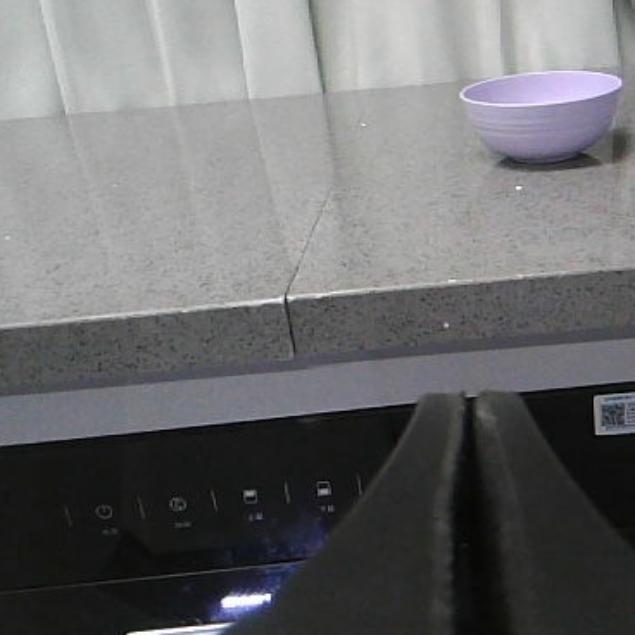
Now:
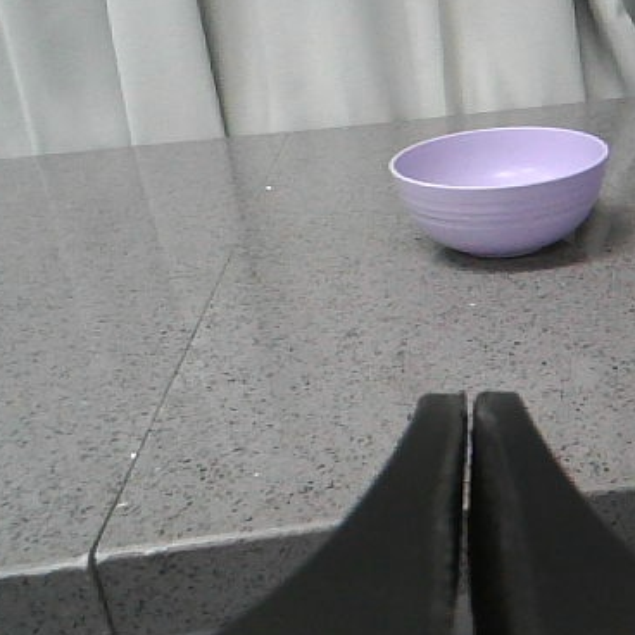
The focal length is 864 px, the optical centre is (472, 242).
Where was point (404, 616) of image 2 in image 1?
on the gripper
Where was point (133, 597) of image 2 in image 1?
[308, 326]
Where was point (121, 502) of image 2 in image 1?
[297, 276]
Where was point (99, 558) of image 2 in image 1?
[289, 298]
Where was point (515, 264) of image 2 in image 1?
[550, 167]
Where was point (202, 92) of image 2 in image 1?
[306, 56]
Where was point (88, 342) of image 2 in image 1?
[252, 209]
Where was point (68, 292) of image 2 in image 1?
[229, 184]
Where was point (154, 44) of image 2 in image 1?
[270, 16]
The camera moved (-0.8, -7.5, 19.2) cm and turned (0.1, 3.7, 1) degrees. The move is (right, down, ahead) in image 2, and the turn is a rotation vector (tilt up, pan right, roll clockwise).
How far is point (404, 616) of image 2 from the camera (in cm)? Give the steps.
In image 1: it moves with the camera, so can't triangulate
Depth by eye ≈ 6.8 cm
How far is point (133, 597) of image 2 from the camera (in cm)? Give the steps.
In image 1: (308, 326)
Lens distortion: small
Corrected for the turn = (308, 326) rotated by (-0.1, -3.7, -1) degrees = (251, 332)
Shift in y = 332 − 597 = -265 px
Pixels from centre = 332 − 242 = 90 px
Depth = (focal length × move down − pixels from centre × move ahead) ÷ shift = (864 × (-7.5) − 90 × 19.2) ÷ (-265) = (-6480 − 1728) ÷ (-265) = -8208 ÷ (-265) = 31.0 cm
